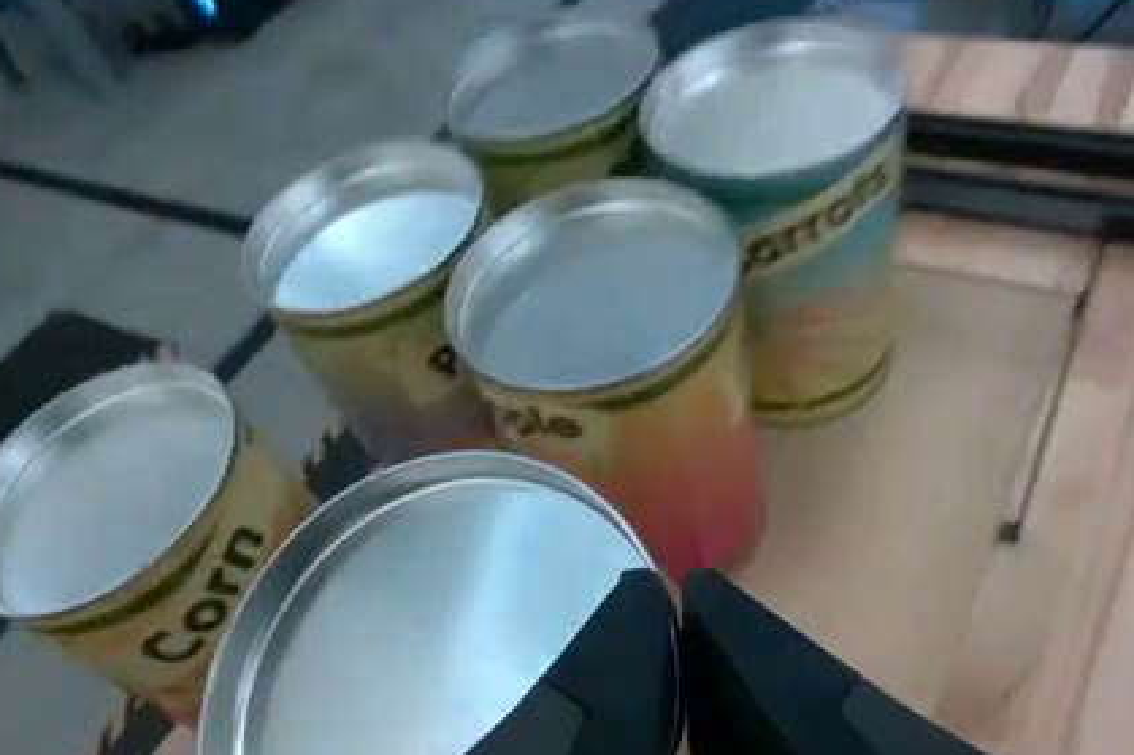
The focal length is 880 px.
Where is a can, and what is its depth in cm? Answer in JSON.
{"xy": [778, 101], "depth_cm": 22.0}
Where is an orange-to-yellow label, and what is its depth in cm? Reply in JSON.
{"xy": [144, 634], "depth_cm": 18.3}
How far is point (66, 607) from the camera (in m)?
0.171
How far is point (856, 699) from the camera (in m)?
0.071
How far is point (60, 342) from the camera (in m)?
2.109
